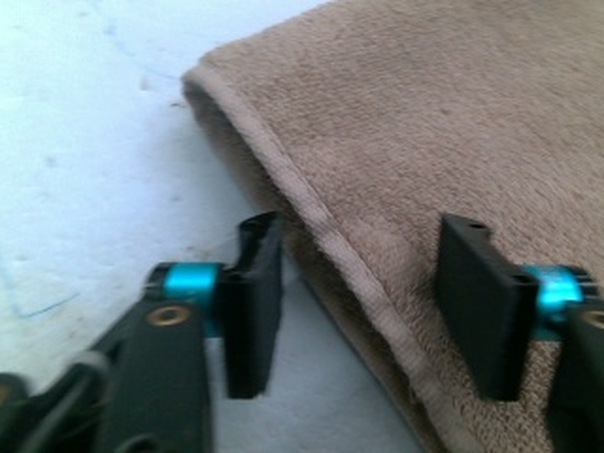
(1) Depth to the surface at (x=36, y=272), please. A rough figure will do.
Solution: 11 centimeters
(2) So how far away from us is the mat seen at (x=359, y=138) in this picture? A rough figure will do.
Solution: 11 centimeters
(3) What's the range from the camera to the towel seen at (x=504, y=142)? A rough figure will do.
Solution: 12 centimeters
